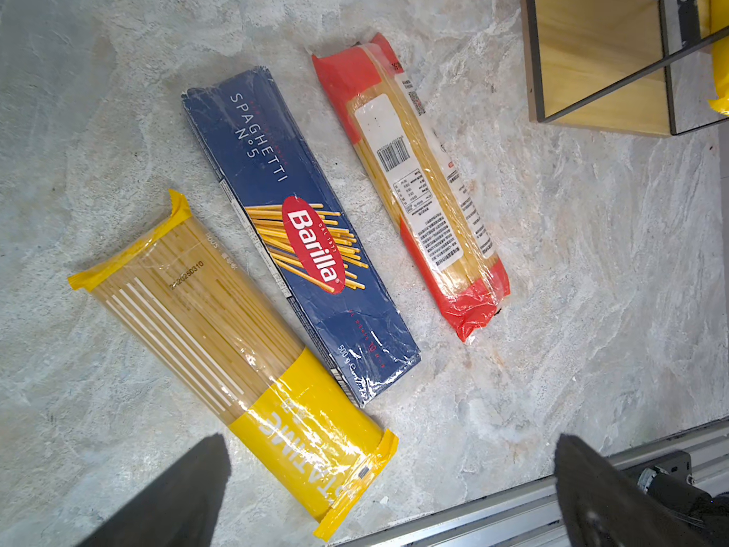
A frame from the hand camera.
Q: Work out how far the Barilla box at (x=273, y=181) is from the camera's viewpoint. [mm] Roughly is fine.
A: 279
Q: length the red-ended pack at (x=416, y=179) please
[mm] Roughly is fine.
A: 288
Q: need width of the red-ended pack at (x=416, y=179)
[mm] Roughly is fine.
A: 84
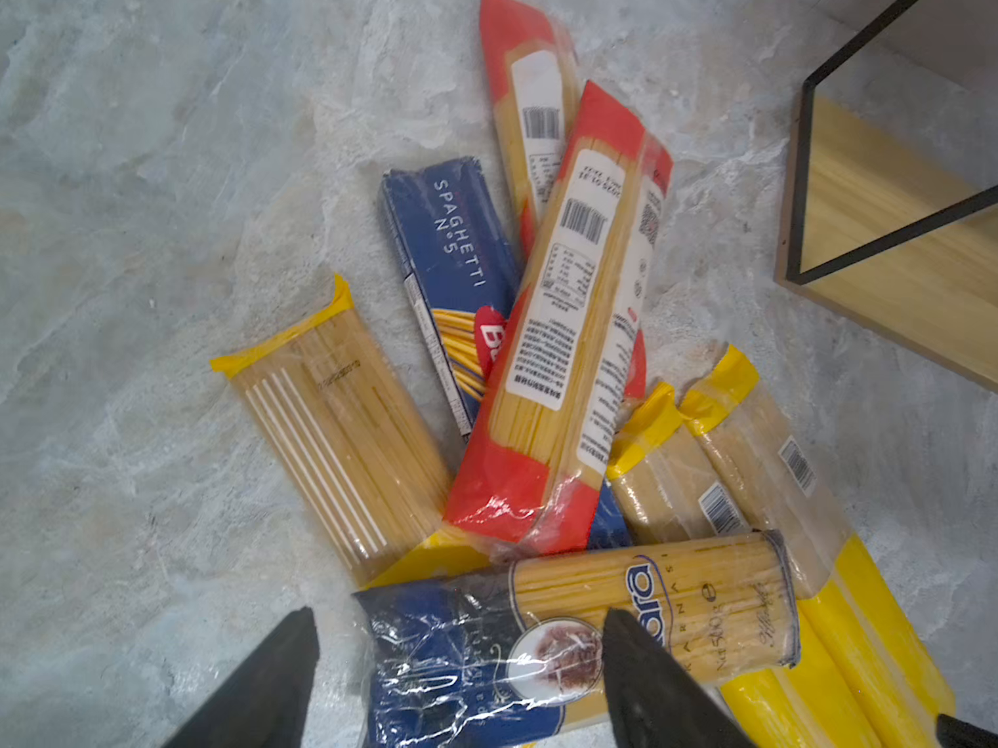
Q: Work out how far the red-ended pack at (x=535, y=459) is from the camera's viewpoint. [mm] Roughly is fine.
A: 243
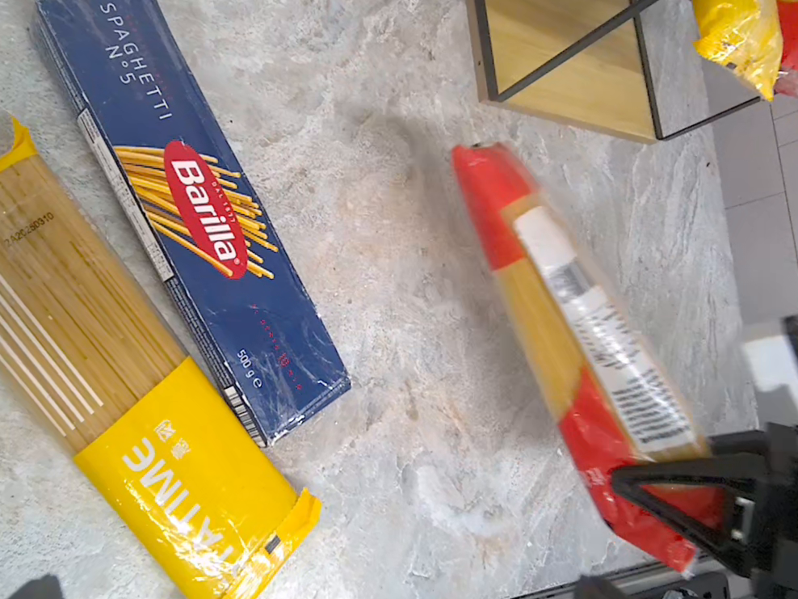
Q: Work out how far the Barilla box at (x=191, y=200) is from the camera's viewpoint. [mm] Roughly is fine.
A: 316
